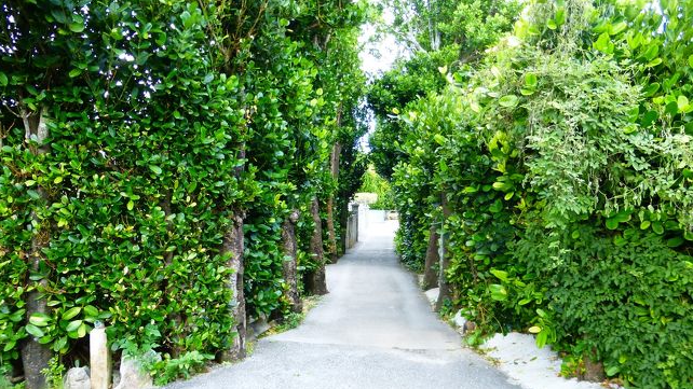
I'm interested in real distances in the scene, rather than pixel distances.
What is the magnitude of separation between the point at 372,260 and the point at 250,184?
12.0 m

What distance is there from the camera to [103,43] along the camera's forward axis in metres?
3.75

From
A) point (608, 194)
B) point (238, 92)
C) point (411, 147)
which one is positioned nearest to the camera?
point (608, 194)

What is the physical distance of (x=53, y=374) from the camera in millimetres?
3866

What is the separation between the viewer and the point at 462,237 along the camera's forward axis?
6.28m

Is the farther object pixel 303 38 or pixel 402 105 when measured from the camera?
pixel 402 105

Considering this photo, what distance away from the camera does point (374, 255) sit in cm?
1807

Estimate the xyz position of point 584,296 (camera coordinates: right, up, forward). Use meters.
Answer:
(2.10, -0.91, 3.82)

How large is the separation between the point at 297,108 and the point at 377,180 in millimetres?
34382

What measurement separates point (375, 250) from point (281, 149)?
14.6m

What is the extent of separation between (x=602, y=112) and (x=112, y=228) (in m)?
4.33

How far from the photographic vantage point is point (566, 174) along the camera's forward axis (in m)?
3.46

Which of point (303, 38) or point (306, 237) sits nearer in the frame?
point (303, 38)

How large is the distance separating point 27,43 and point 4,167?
1066 mm

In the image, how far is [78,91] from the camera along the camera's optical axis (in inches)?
152

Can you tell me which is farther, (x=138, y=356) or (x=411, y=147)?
(x=411, y=147)

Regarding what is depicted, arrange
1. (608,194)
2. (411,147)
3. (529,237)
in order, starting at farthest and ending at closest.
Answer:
(411,147) > (529,237) > (608,194)

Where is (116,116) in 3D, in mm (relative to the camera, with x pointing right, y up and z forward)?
(-2159, 728, 4041)

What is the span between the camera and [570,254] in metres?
3.93

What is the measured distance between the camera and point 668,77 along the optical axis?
3.99 metres

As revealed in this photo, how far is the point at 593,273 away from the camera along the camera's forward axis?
3.77m

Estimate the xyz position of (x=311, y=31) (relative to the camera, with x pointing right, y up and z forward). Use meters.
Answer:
(-0.68, 3.16, 8.37)

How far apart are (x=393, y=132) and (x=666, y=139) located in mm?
12314
